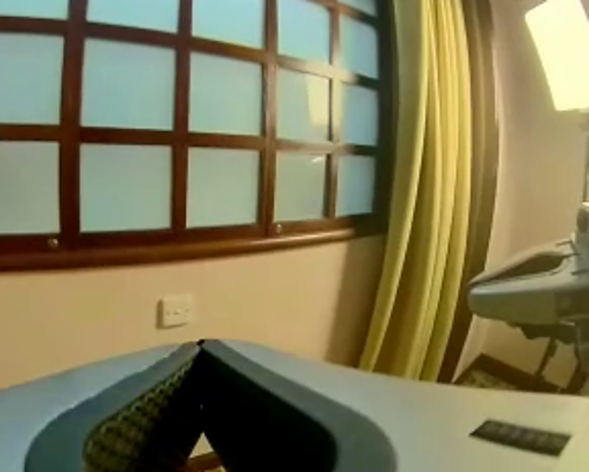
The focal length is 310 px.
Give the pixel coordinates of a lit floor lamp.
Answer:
(565,50)

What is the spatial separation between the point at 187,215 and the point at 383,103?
0.89 meters

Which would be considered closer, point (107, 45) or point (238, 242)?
point (107, 45)

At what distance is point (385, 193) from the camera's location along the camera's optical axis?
1.28m

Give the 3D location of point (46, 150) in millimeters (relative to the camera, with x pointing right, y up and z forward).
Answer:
(-547, 183, 523)

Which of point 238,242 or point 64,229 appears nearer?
point 64,229

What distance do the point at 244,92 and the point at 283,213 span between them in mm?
389

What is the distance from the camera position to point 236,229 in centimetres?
88.6

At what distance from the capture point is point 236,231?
0.89 metres

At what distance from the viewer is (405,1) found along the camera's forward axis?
3.258ft

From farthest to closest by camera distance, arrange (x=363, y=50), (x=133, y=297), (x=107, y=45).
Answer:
(x=363, y=50), (x=133, y=297), (x=107, y=45)

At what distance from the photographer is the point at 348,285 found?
1241 mm

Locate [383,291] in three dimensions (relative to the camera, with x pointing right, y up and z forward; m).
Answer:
(0.343, -0.213, 1.234)

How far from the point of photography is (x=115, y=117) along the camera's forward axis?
1.990 feet

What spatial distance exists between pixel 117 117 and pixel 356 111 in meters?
0.83

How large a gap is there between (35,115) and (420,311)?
1.42 m

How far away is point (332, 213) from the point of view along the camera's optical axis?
1.11 meters

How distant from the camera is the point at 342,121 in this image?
106.0 centimetres
